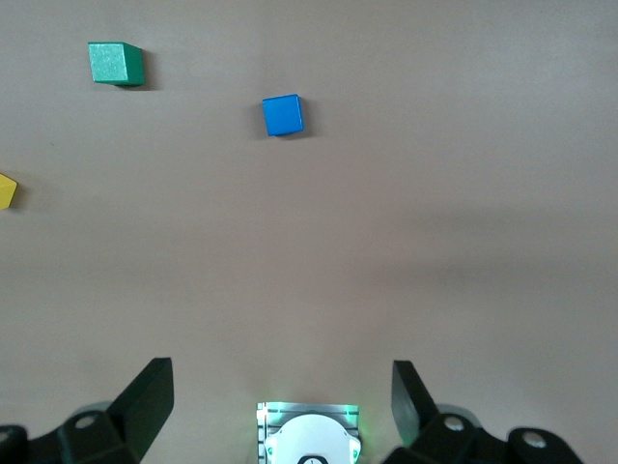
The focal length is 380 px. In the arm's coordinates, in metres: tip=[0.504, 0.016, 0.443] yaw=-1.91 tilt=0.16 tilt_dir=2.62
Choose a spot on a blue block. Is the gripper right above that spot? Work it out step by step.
Blue block: pixel (282, 110)
Going straight down, the gripper lands at: (309, 195)
Offset right in the image ≈ -0.033 m
Offset up in the image ≈ 0.125 m
Image right, in the arm's axes = (cos(yaw), sin(yaw)) = (cos(-1.91), sin(-1.91)) = (-0.333, -0.943)
Image up, in the arm's axes = (-sin(yaw), cos(yaw)) = (0.943, -0.333)
Move = offset right · image right + offset up · image up = -0.033 · (-0.333, -0.943) + 0.125 · (0.943, -0.333) = (0.129, -0.011) m
New position = tip + move = (0.504, 0.016) + (0.129, -0.011) = (0.633, 0.005) m
Length of the move = √(0.129² + (-0.011)²) = 0.129 m
Lined up (within 0.02 m)? 0.129 ≥ 0.02, so no
